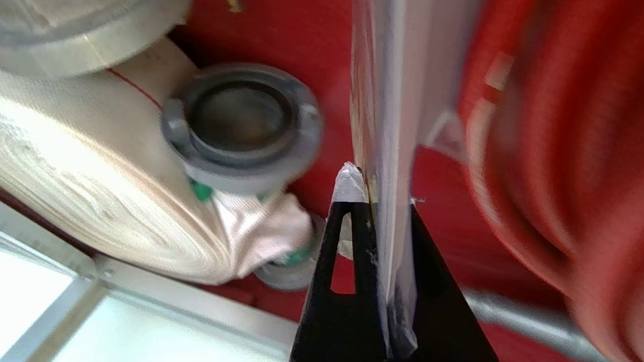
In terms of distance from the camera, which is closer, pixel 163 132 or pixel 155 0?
pixel 155 0

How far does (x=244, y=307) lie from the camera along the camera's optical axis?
1.283 ft

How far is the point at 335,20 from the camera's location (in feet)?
0.797

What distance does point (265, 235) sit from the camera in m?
0.383

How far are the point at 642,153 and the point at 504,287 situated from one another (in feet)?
1.005

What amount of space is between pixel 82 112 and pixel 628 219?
269 millimetres

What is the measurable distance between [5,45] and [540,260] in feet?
0.916

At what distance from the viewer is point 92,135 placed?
0.230m

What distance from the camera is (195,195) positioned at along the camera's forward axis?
0.288 meters

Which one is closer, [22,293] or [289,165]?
[289,165]

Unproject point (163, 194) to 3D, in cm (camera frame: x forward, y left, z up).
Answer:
(27.2, 11.1, -1.0)

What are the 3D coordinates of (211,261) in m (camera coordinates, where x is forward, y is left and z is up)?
(0.354, 0.101, -0.075)

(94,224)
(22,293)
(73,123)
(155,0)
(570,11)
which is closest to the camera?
(570,11)

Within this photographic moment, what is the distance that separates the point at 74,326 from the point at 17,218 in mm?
128

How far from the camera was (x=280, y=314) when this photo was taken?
40.3cm

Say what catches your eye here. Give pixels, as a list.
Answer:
- inspection card (387, 99)

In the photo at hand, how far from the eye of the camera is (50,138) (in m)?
0.233

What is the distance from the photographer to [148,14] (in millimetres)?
169
